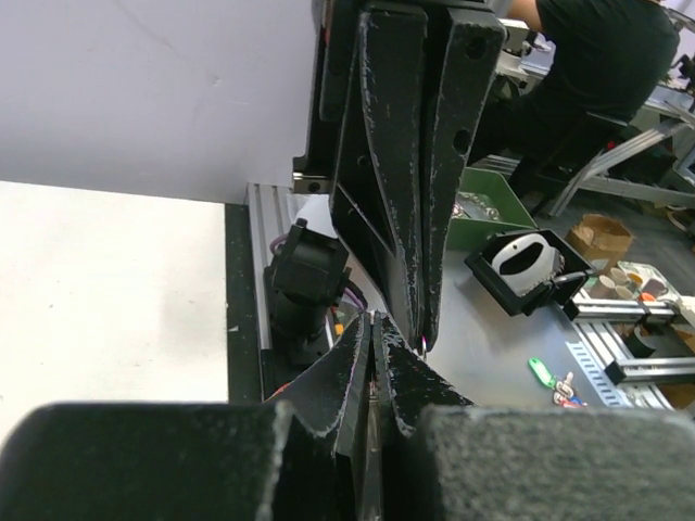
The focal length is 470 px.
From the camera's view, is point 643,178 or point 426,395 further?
point 643,178

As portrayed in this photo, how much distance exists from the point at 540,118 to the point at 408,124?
1.862m

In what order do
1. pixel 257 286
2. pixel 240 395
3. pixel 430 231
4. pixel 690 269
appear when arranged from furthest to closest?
pixel 690 269 > pixel 257 286 > pixel 240 395 > pixel 430 231

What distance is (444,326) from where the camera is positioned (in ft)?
2.190

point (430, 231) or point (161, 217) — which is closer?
point (430, 231)

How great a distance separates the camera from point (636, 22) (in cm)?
145.5

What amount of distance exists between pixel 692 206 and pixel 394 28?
4078 millimetres

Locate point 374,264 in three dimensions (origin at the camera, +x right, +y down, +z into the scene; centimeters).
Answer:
(1.2, 0.2, 21.1)

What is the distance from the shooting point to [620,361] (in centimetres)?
67.9

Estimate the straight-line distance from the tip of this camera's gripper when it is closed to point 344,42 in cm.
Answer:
10.3

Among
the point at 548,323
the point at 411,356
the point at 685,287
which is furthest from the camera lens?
the point at 685,287

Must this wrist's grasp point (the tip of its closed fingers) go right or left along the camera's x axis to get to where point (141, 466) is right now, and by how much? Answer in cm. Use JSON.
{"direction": "left", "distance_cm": 2.2}

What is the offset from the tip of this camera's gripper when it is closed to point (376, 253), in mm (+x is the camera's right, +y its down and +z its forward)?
(4, -23, 61)

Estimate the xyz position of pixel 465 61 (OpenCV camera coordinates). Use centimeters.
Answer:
(4.3, -7.3, 16.9)

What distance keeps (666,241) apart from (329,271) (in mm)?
3617

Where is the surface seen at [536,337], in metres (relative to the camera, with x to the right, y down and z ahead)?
(0.292, 0.118, 0.706)

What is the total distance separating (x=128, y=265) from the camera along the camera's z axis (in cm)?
59.7

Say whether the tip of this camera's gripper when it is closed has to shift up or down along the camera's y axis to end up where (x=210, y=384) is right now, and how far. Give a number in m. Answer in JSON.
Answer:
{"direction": "down", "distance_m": 0.110}

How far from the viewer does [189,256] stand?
2.095ft

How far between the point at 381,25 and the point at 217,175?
0.658m

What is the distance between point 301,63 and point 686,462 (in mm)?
725

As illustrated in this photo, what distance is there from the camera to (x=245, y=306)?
602 millimetres

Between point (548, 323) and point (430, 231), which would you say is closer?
point (430, 231)

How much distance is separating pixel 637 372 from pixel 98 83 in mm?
871

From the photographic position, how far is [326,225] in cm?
49.7

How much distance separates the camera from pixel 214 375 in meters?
0.512

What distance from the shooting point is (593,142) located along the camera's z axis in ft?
5.905
